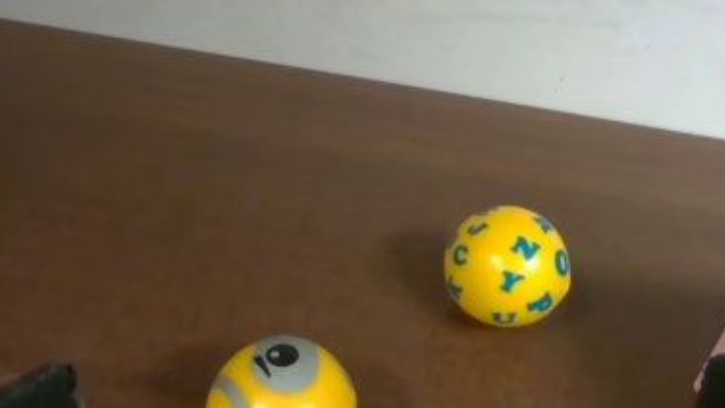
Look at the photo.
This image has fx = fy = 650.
Before the grasp: does the yellow ball near <508, 270> fit within a 9.4 cm grip aperture?
Yep

